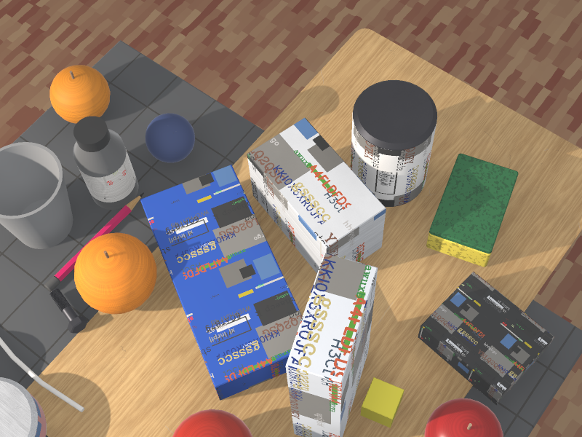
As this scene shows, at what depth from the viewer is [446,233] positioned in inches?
32.10

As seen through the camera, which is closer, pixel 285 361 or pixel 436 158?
pixel 285 361

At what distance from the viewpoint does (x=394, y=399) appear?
29.66 inches

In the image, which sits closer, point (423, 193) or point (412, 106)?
point (412, 106)

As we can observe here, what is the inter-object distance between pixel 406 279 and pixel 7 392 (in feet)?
1.20

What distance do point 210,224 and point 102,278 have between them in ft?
0.36

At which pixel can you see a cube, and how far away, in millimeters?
[382,402], 753 millimeters

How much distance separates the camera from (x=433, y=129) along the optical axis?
783 millimetres

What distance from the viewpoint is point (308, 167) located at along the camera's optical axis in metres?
0.80

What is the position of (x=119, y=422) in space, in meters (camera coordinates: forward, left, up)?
(0.781, 0.148, -0.176)

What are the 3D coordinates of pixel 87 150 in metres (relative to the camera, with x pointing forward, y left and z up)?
(0.802, 0.181, 0.060)

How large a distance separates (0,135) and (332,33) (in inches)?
28.82

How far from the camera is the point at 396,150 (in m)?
0.78

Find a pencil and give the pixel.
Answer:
[104, 230]

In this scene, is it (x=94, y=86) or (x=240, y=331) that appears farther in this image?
(x=94, y=86)

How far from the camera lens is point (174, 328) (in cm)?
82.0

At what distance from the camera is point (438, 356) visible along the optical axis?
0.80 m

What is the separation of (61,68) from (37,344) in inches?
48.44

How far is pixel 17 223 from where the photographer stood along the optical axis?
0.80 m
